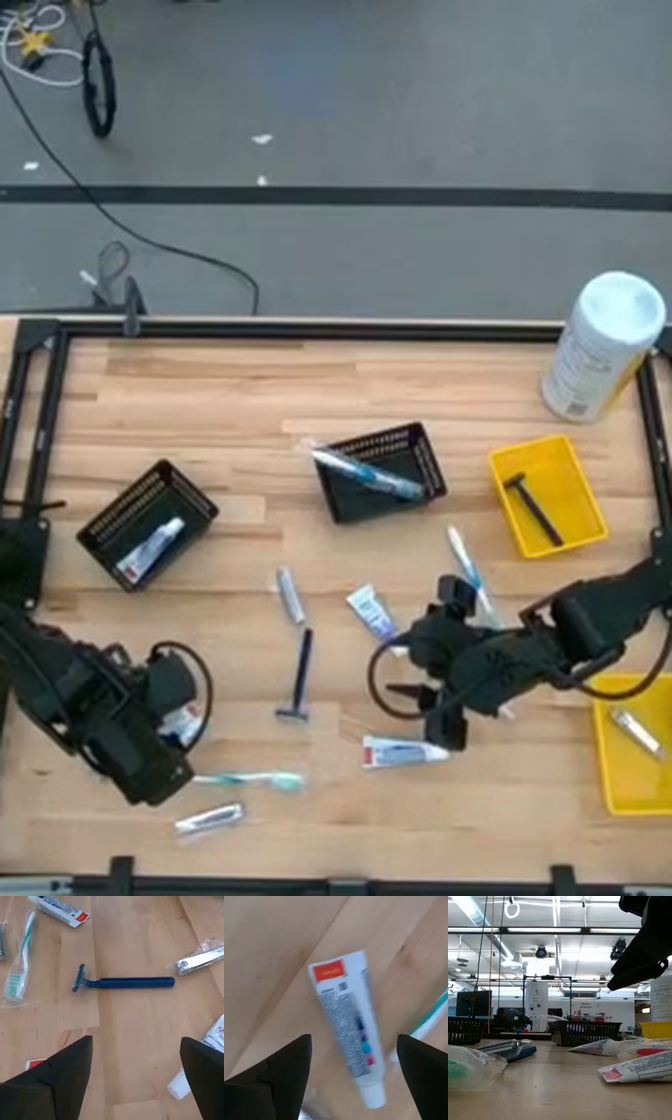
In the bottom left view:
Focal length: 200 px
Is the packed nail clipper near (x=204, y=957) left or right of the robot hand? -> Right.
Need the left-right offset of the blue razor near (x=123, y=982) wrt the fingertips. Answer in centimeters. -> 0.8 centimeters to the left.
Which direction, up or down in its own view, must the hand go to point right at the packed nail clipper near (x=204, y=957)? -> Up.
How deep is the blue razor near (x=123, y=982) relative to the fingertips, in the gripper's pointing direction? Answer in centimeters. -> 13.2 centimeters.
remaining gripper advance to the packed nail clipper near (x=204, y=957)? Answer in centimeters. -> 14.9 centimeters.
